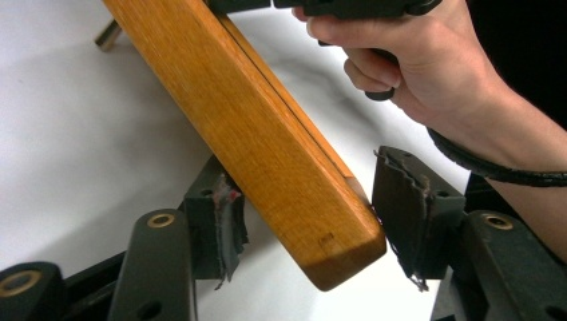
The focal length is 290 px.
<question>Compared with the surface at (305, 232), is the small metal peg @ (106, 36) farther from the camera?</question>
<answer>Yep.</answer>
